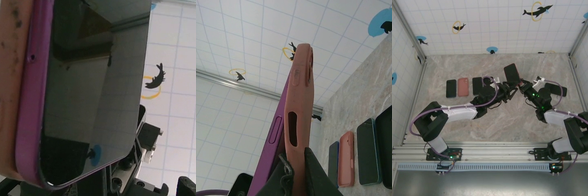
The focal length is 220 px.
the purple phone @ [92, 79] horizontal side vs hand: left
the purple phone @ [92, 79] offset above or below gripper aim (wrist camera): up: 5.1 cm
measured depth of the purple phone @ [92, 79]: 7.0 cm
